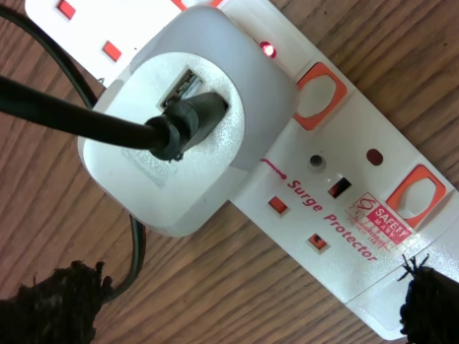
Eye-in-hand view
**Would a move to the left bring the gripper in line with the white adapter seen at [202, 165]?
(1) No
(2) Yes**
2

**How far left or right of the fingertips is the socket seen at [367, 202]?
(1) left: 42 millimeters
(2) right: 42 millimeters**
2

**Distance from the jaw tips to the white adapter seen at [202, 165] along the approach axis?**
10 millimeters

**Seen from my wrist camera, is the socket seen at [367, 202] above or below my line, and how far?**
up: 8 millimeters

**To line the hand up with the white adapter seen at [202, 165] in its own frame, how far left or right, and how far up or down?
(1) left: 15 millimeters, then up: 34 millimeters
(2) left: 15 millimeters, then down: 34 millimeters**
1

